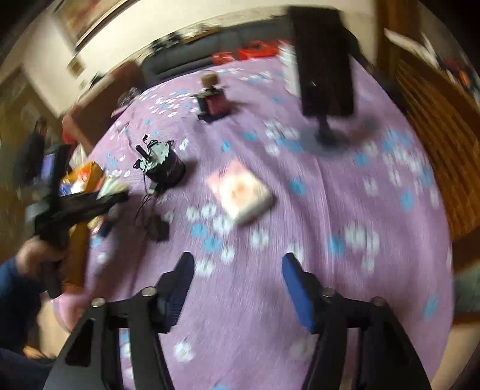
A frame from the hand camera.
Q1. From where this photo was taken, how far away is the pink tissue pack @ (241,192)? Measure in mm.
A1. 213 millimetres.

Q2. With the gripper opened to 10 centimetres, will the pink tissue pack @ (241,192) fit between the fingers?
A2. Yes.

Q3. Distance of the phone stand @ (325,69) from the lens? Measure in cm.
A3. 15.8 centimetres.

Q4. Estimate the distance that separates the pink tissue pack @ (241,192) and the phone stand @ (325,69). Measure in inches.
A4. 7.4 inches.

